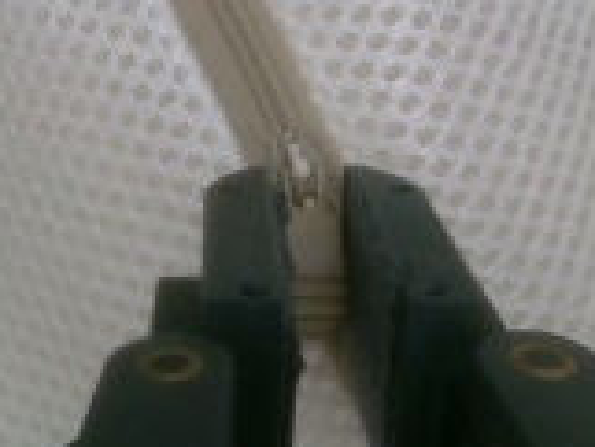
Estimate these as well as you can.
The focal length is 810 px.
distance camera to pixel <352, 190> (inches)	4
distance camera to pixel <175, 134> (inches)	4
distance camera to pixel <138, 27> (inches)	4
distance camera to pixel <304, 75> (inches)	4
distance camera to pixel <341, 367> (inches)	4
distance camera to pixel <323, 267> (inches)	4
